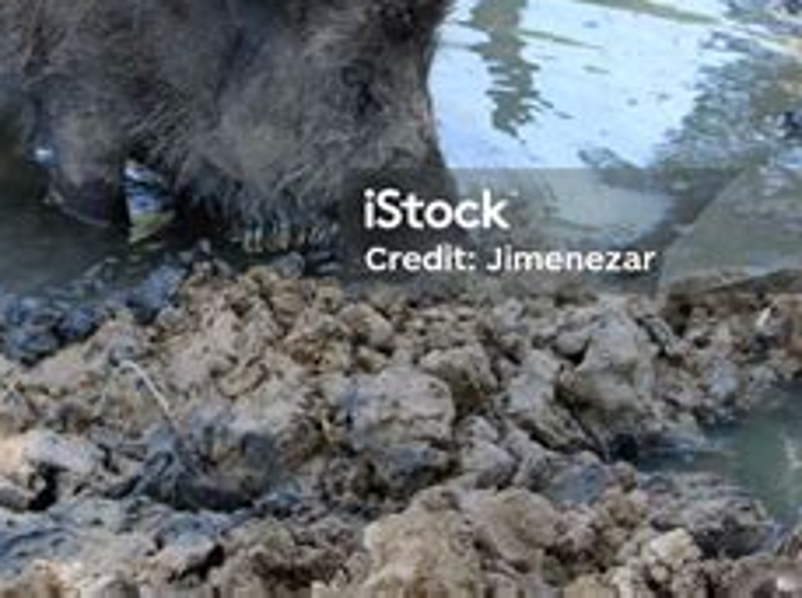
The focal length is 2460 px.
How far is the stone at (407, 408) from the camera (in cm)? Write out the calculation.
Endpoints: (343, 409), (456, 409)
True size ≈ 23.7 cm
Apparent size = 456 − 343 = 113 px
Depth = focal length × true size ÷ apparent size = 2460 × 23.7 ÷ 113 = 515.9 cm
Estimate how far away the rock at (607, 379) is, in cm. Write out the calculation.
Endpoints: (609, 311), (609, 429)
True size ≈ 26.5 cm
Apparent size = 429 − 311 = 118 px
Depth = focal length × true size ÷ apparent size = 2460 × 26.5 ÷ 118 = 552.5 cm
